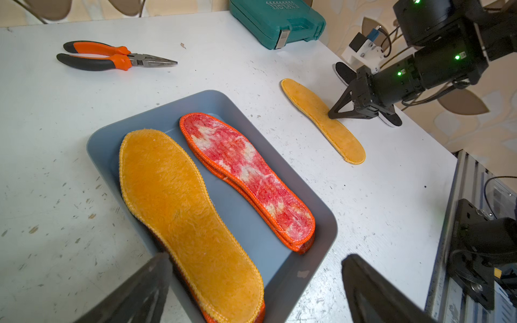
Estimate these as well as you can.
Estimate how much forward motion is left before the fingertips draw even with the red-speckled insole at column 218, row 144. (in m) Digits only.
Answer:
0.18
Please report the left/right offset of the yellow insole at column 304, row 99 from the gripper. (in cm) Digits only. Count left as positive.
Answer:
-10
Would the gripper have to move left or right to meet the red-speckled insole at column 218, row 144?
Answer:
left
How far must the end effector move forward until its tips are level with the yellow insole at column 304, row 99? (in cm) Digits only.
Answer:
35
